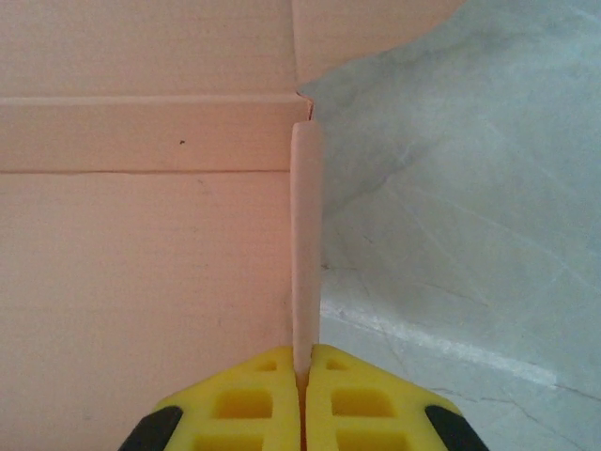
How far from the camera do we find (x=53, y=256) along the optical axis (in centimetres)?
13.2

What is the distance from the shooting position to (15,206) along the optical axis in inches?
5.30

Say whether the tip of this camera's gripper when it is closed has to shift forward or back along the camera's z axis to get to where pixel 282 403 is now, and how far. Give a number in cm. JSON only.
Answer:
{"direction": "back", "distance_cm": 2.8}

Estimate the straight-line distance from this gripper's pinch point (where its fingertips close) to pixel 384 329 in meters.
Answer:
0.067

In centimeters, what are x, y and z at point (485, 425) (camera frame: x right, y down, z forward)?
(7.1, 7.4, 13.6)

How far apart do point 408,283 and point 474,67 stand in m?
0.077

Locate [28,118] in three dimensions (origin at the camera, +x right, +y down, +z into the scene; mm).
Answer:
(-82, -33, 112)

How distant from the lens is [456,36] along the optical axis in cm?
11.4

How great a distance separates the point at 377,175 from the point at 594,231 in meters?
0.068

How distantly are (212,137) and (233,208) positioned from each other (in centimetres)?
2.5

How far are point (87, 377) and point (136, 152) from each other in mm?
78

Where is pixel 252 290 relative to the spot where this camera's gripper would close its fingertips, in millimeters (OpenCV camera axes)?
(-16, -14, 30)

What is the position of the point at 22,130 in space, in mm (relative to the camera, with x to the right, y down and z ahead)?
(-87, -31, 116)

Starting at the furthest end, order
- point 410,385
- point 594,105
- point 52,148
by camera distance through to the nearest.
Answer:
point 52,148 → point 594,105 → point 410,385

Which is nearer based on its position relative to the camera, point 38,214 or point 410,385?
point 410,385

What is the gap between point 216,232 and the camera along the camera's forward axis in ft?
0.416

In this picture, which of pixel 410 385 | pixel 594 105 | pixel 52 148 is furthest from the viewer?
pixel 52 148

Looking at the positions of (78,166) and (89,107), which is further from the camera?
(78,166)

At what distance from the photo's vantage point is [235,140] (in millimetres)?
115

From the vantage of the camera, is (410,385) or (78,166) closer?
(410,385)

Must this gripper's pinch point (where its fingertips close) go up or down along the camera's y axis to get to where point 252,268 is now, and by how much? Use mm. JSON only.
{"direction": "up", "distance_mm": 21}

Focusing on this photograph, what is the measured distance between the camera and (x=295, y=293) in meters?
0.081

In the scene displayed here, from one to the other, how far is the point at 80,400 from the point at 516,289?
15.1 centimetres

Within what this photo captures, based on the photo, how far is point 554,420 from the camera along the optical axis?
0.405ft

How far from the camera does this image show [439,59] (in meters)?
0.117

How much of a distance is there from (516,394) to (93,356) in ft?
0.484

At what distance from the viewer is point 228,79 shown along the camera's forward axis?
9.6 centimetres
